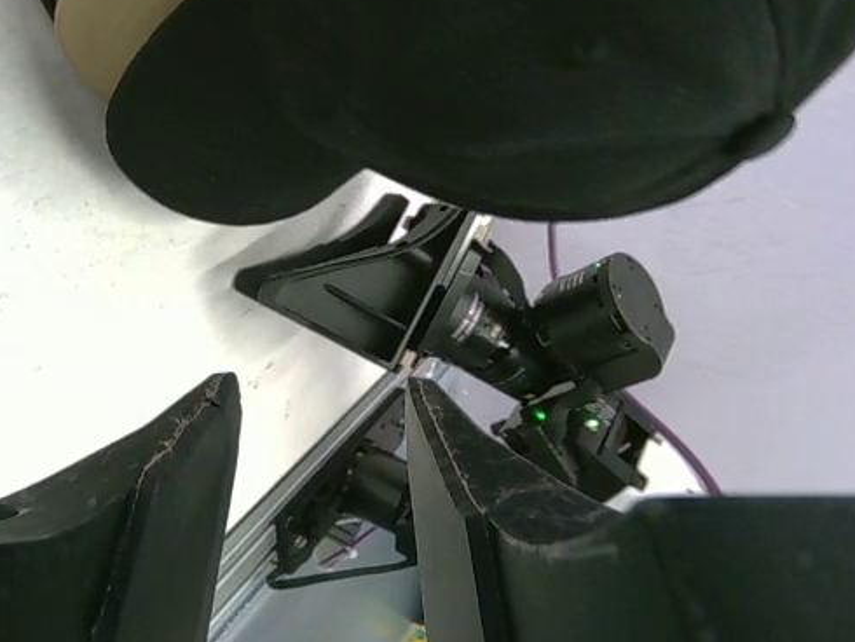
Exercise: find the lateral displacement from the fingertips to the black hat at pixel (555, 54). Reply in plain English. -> Around 4.9cm to the right.
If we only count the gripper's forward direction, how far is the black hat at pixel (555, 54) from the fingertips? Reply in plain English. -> About 5.2cm, forward only.
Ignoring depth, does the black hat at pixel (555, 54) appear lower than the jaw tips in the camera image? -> No.
